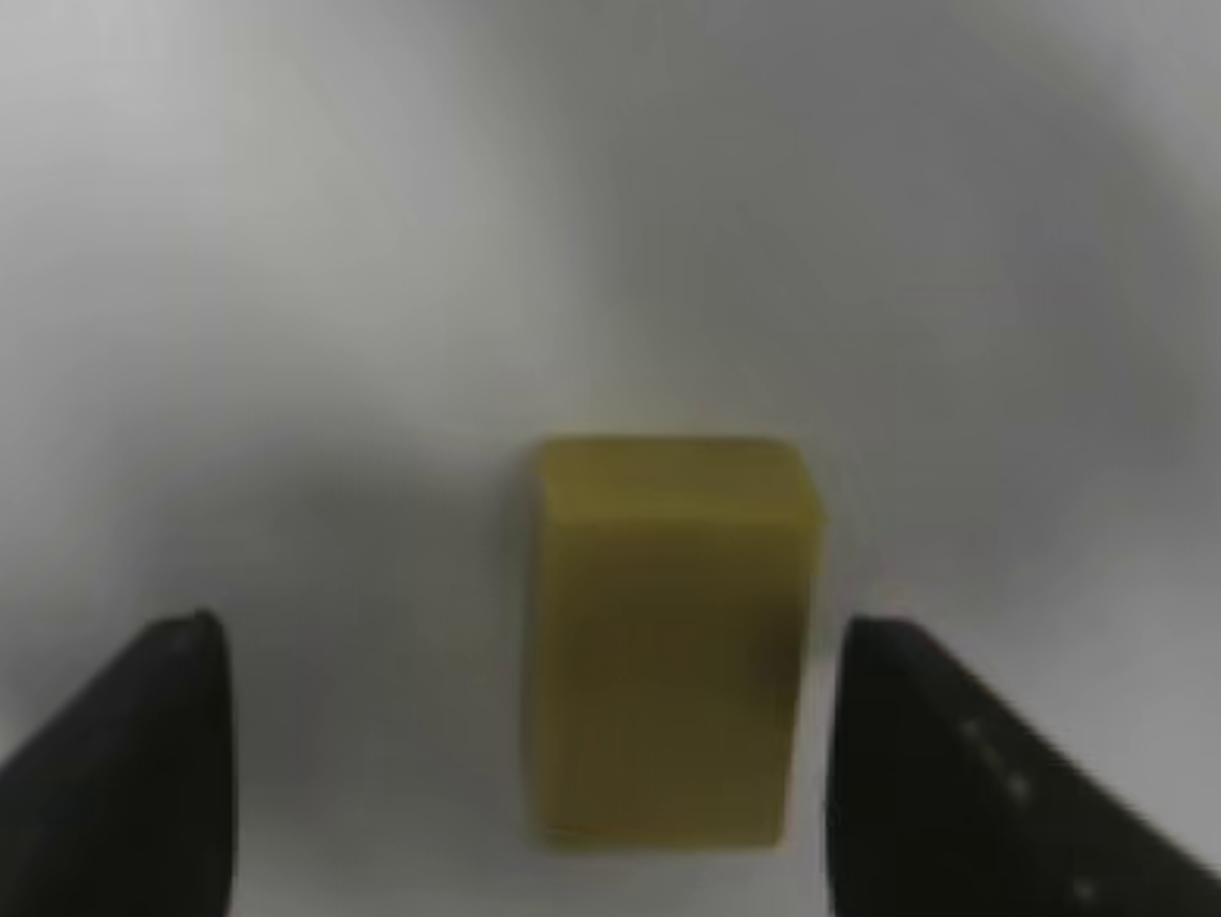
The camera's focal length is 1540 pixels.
- If you measured the yellow eraser with a tape, what would you get along its longest side?
- about 3.3 centimetres
- Tell me how wide the yellow eraser is.
- about 2.1 centimetres
- Depth of the yellow eraser from the viewer?
- about 11.8 centimetres
